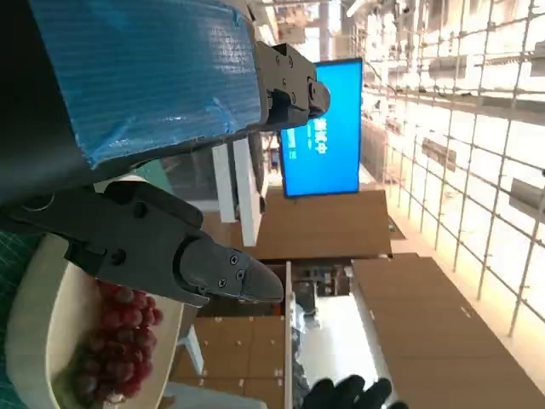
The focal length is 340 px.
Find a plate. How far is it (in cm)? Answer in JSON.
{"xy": [33, 325], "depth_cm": 22.2}
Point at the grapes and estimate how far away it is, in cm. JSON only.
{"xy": [115, 340], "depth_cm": 32.2}
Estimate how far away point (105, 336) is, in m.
0.327
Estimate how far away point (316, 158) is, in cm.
151.5
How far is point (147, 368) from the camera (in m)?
0.332
